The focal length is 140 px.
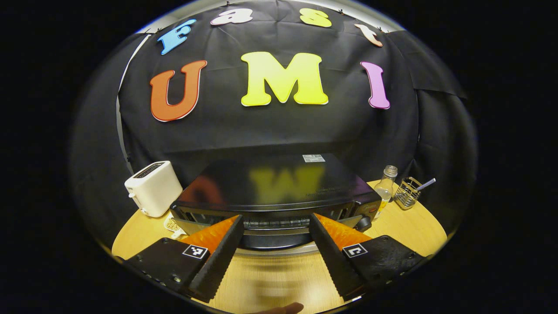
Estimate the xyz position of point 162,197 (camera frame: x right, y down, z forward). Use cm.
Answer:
(-38.8, 14.4, 33.5)

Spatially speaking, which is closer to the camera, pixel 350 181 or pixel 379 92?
pixel 350 181

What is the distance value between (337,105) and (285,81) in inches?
9.38

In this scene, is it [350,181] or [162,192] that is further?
[162,192]

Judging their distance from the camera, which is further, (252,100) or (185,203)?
(252,100)

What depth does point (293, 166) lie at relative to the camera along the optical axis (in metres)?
0.27

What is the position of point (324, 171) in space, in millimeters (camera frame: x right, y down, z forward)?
(85, 24, 243)

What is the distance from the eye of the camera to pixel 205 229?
103 millimetres

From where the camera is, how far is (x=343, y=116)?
0.51 metres

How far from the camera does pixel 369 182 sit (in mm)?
546

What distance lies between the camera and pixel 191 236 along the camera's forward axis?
85 mm

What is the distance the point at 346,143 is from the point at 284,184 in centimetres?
45.4

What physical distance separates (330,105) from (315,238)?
1.781 feet

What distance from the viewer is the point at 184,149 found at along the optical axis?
482 millimetres

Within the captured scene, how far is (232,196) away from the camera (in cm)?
18.4

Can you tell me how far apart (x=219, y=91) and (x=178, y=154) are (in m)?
0.34

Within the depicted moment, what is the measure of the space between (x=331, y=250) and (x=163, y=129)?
67.9cm

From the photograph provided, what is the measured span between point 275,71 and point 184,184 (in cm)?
67.0

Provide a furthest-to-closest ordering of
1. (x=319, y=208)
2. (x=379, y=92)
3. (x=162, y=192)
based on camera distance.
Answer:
1. (x=379, y=92)
2. (x=162, y=192)
3. (x=319, y=208)

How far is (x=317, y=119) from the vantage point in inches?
20.33

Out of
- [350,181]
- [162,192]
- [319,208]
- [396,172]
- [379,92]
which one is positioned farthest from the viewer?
[379,92]

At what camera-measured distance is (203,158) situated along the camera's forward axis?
506mm

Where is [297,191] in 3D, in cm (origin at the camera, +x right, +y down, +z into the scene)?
(2.8, 5.1, 19.0)
